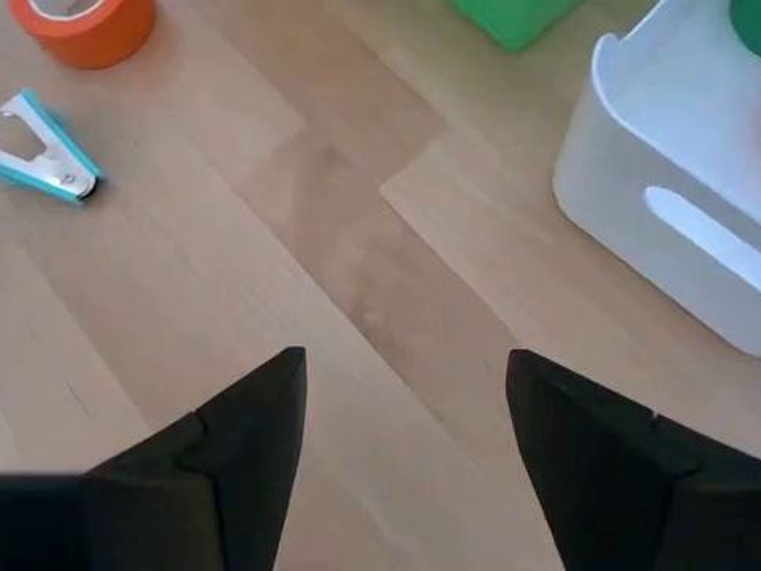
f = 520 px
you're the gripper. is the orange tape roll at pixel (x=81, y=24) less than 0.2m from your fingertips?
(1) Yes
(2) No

(2)

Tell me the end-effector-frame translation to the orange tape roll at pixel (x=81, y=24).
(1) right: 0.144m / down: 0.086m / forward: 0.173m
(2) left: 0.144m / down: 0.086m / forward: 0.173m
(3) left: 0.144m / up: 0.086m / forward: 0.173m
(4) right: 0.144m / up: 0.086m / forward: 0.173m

(3)

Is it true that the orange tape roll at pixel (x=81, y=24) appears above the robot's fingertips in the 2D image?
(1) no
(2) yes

(2)

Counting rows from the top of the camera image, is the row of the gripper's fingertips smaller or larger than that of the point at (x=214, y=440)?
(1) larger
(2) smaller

(2)

